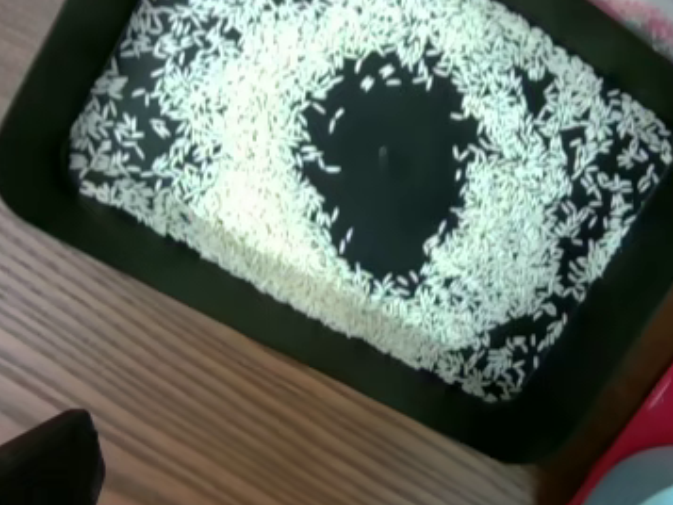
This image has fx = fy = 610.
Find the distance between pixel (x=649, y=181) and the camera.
28.5 cm.
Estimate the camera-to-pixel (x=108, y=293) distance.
29.5 cm.
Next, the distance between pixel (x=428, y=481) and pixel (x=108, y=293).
18.8 cm.
